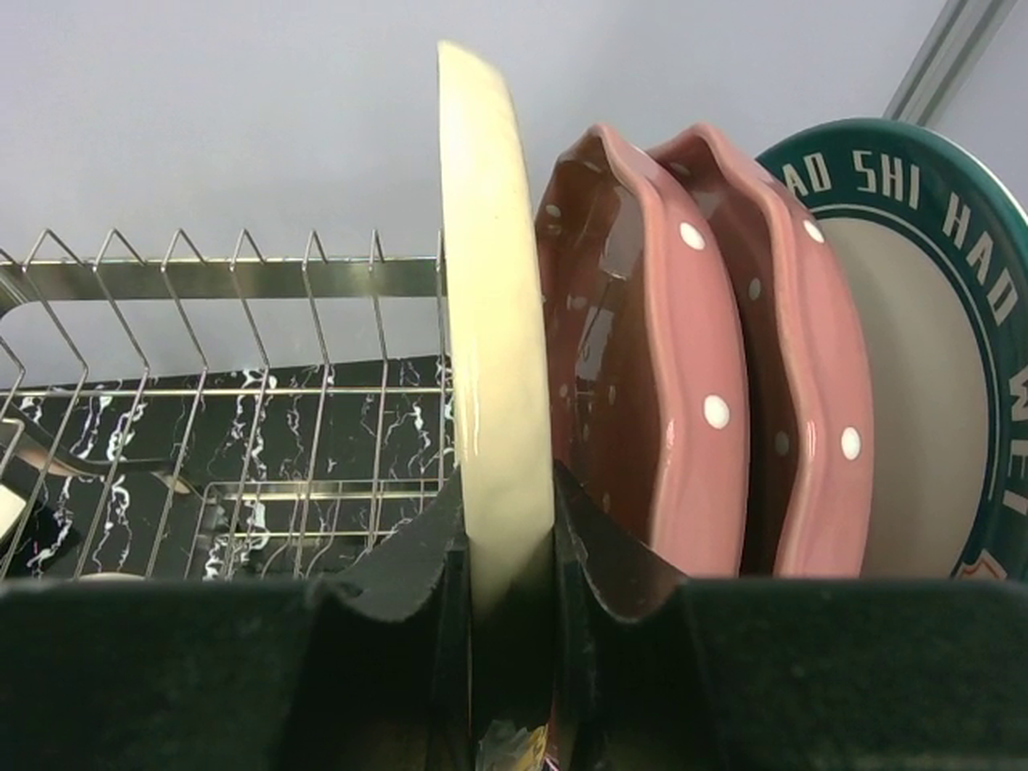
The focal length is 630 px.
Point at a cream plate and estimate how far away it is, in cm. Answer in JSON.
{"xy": [498, 344], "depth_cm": 9.6}
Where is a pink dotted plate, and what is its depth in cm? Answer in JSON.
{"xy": [644, 338], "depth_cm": 13.0}
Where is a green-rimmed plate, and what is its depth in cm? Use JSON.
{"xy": [926, 232], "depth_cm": 16.5}
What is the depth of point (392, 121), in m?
0.487
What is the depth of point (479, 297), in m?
0.096
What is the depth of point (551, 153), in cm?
53.2
